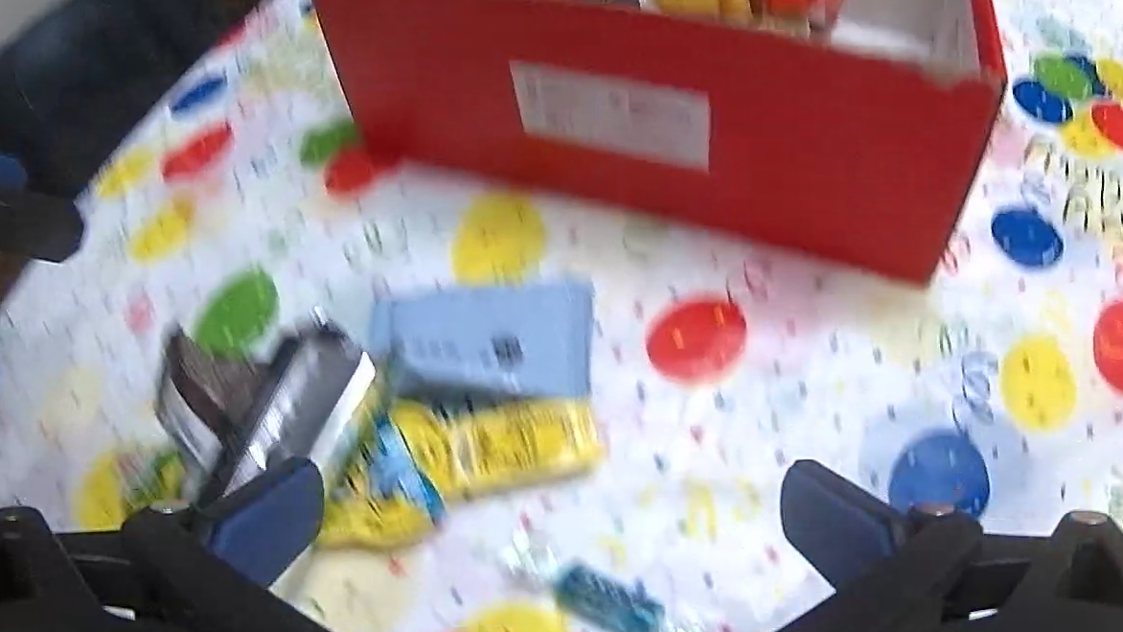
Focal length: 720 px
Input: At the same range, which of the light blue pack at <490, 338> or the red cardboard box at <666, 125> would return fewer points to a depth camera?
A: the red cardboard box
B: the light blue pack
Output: B
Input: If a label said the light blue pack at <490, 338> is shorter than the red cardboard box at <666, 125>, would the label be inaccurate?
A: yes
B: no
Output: B
